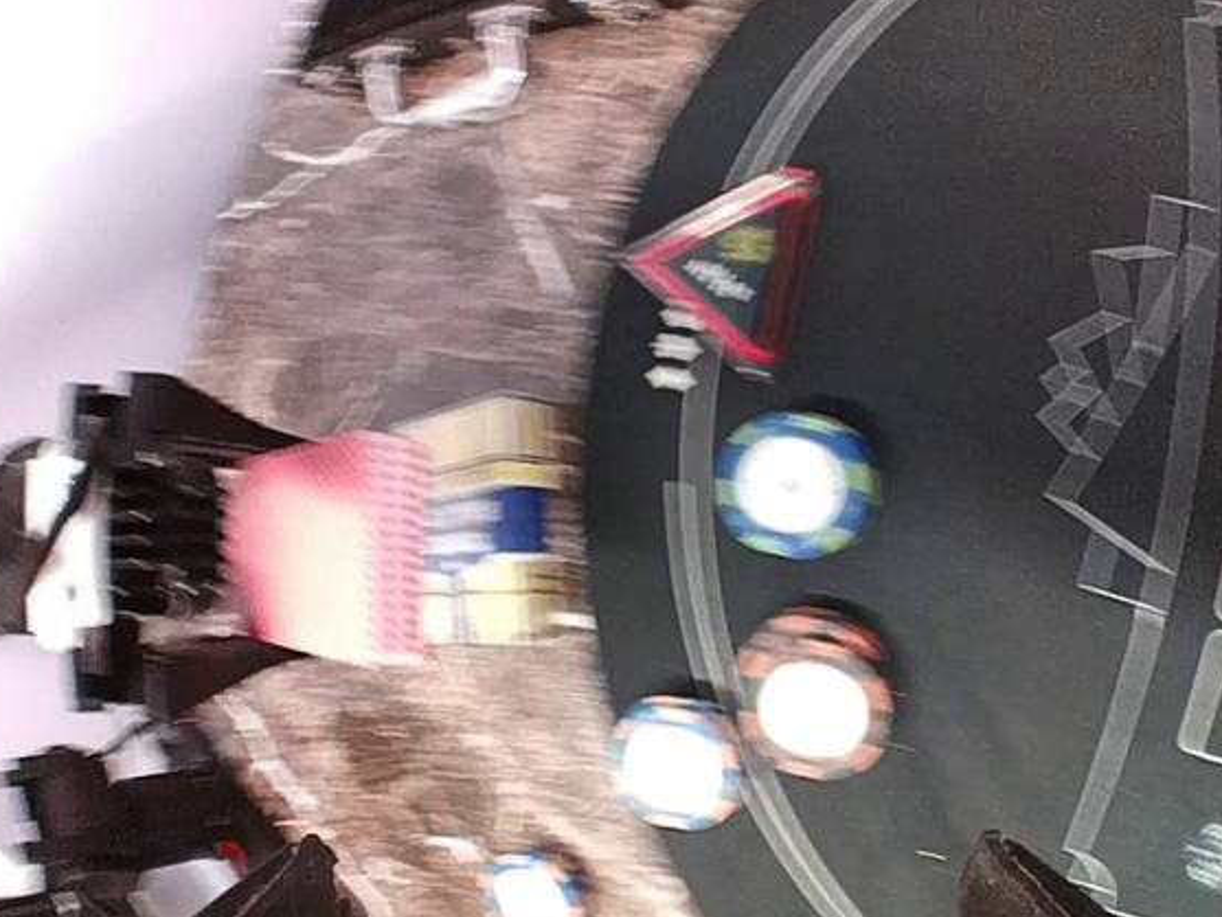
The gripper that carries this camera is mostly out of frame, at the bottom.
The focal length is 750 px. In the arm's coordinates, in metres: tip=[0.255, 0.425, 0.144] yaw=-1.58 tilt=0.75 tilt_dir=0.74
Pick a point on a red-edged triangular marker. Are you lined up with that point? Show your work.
Red-edged triangular marker: pixel (729, 262)
Spot straight below the gripper: (883, 732)
Gap right in the image ≈ -0.046 m
Gap up in the image ≈ 0.144 m
Image right, in the arm's axes = (cos(yaw), sin(yaw)) = (cos(-1.58), sin(-1.58)) = (-0.009, -1.000)
Image up, in the arm's axes = (-sin(yaw), cos(yaw)) = (1.000, -0.009)
Move = gap right * image right + gap up * image up = -0.046 * (-0.009, -1.000) + 0.144 * (1.000, -0.009) = (0.144, 0.045) m
Goal = tip + move = (0.255, 0.425) + (0.144, 0.045) = (0.399, 0.470) m
Length of the move = sqrt(0.144^2 + 0.045^2) = 0.151 m
Lined up (within 0.02 m)? 0.151 >= 0.02, so no
